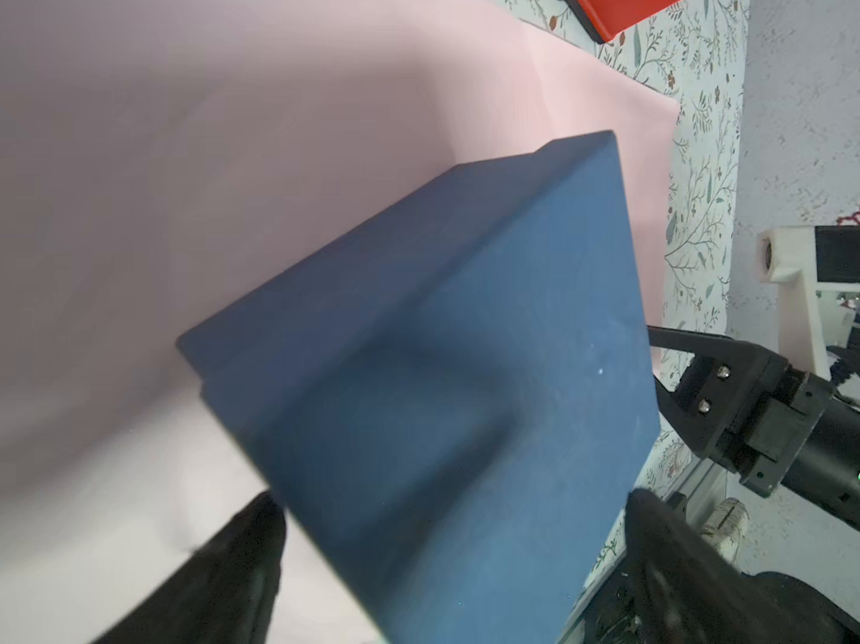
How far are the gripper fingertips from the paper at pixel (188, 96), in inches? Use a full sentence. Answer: From the fingertips, the distance to the paper at pixel (188, 96) comes to 5.0 inches.
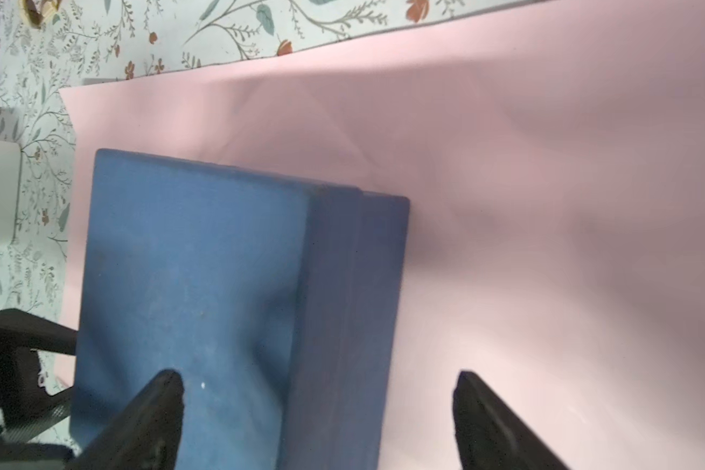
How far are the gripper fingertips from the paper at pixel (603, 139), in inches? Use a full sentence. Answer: From the fingertips, the distance to the paper at pixel (603, 139) comes to 4.7 inches.
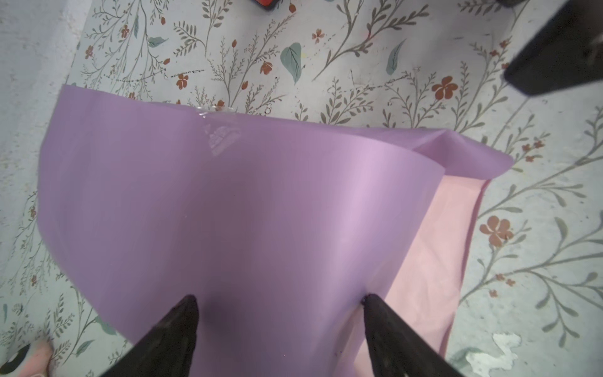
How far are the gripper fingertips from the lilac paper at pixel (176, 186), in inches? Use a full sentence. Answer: From the fingertips, the distance to the lilac paper at pixel (176, 186) comes to 3.0 inches.
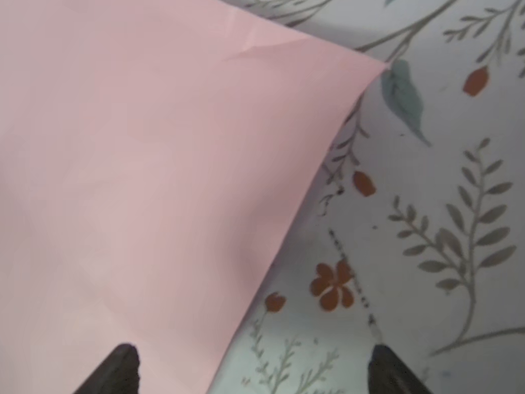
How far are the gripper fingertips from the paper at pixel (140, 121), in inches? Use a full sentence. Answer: From the fingertips, the distance to the paper at pixel (140, 121) comes to 4.9 inches.
